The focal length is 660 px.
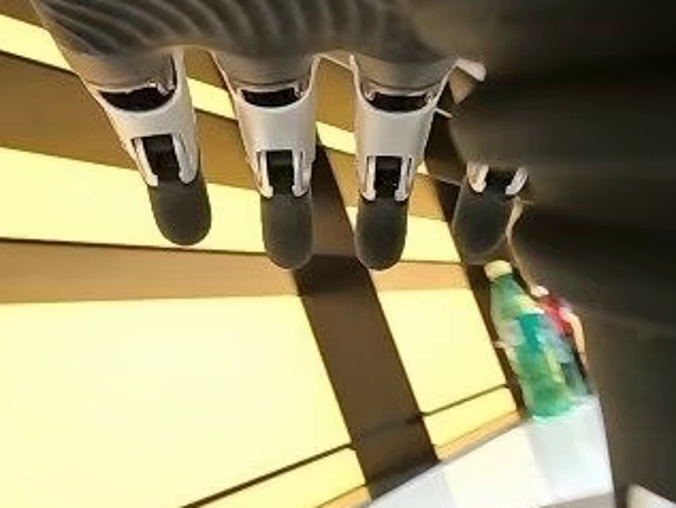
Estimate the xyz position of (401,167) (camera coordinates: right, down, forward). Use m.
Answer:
(0.016, -0.021, 0.177)

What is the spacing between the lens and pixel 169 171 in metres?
0.162

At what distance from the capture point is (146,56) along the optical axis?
0.359ft

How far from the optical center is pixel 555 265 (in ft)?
0.227

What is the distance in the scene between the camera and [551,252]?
0.227 ft

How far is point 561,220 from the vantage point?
0.224 feet

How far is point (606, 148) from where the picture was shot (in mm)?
61

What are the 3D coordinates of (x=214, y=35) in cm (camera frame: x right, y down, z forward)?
(-1.7, -2.9, 9.7)

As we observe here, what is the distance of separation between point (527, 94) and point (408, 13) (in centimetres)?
1.7

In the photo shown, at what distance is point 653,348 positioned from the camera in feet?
0.220

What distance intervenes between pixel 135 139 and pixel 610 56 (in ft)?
0.376

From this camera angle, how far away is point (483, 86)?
70mm

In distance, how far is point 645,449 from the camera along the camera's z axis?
2.84 inches

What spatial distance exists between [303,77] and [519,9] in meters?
0.092

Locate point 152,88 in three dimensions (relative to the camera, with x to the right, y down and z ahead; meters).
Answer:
(-0.035, -0.030, 0.131)
